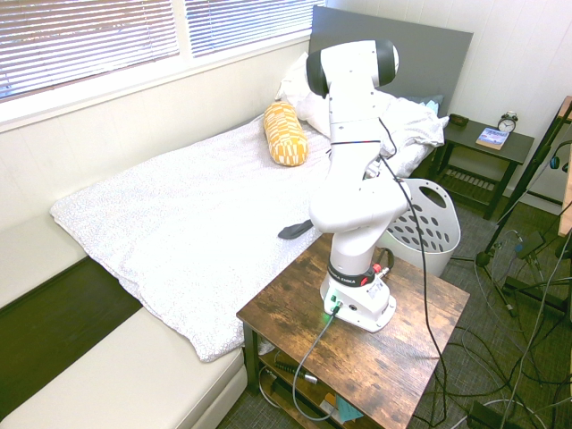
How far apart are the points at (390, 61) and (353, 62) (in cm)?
7.9
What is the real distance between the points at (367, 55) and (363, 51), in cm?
1.4
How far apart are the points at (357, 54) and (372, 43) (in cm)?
4.0
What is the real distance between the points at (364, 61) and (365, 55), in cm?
1.2
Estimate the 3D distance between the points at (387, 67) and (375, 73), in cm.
2.7
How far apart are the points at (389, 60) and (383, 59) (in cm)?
1.2
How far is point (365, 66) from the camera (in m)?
0.78
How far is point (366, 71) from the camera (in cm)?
78.6
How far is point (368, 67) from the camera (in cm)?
78.1
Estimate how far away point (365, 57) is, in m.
0.78
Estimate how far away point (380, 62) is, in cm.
77.2
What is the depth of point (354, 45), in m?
0.79
